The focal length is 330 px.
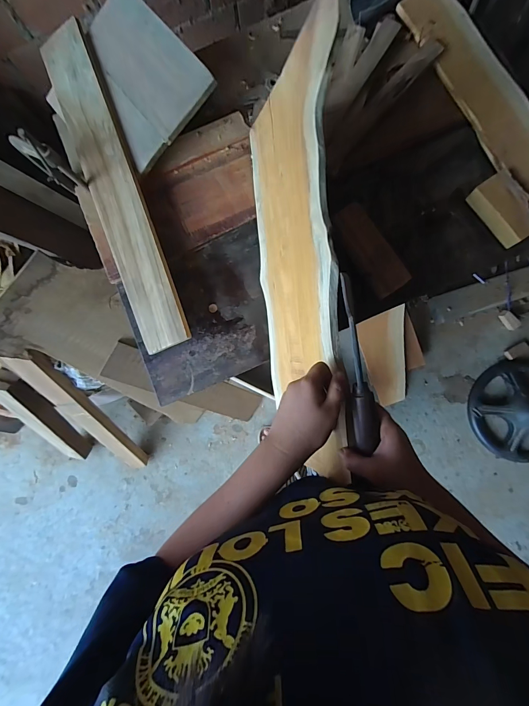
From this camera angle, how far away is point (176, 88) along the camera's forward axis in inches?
23.66

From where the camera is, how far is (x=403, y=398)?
53.10 inches

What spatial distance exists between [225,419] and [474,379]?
1.053m

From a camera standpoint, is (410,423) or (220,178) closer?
(220,178)

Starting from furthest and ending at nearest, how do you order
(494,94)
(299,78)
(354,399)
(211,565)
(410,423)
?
(410,423)
(494,94)
(299,78)
(354,399)
(211,565)

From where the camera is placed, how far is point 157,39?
0.603m

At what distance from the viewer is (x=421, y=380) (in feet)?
4.479

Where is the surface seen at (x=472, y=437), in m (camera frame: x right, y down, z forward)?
(0.849, 0.343, 1.335)

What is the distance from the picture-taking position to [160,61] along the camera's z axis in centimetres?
60.4

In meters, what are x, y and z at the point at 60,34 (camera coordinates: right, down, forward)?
(-0.409, -0.638, 0.655)

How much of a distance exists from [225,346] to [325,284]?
0.278 m

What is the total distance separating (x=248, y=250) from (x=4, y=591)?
176.0 centimetres

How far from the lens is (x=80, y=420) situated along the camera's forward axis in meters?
1.104

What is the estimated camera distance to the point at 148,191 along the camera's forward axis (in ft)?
2.138

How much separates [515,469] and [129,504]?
159.1cm

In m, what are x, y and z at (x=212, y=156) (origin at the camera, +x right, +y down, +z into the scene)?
(-0.107, -0.404, 0.674)

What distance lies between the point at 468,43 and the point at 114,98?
68.2 cm

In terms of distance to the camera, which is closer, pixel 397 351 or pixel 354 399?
pixel 354 399

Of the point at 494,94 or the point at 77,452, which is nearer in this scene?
the point at 494,94

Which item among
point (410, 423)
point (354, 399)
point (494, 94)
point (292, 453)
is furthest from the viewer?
point (410, 423)

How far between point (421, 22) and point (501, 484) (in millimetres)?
1492

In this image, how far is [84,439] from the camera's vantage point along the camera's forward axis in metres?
1.334

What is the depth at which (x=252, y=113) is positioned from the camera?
660mm
